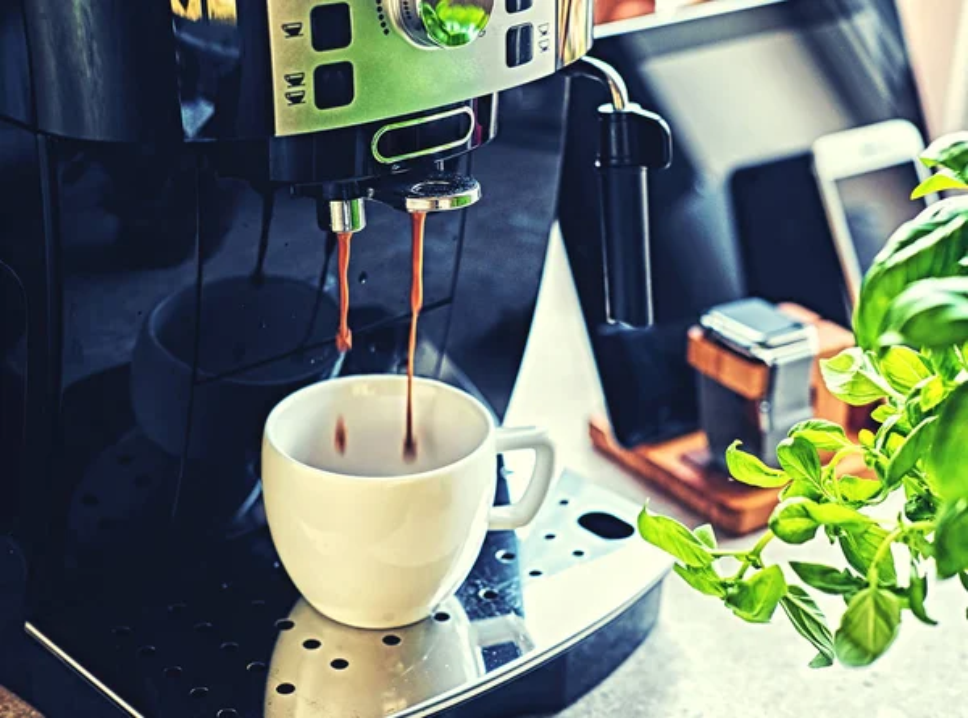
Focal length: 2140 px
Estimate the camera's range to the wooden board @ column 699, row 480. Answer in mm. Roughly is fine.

1020 mm

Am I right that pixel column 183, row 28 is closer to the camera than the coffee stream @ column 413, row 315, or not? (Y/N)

Y

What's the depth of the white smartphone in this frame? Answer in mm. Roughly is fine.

1162 mm

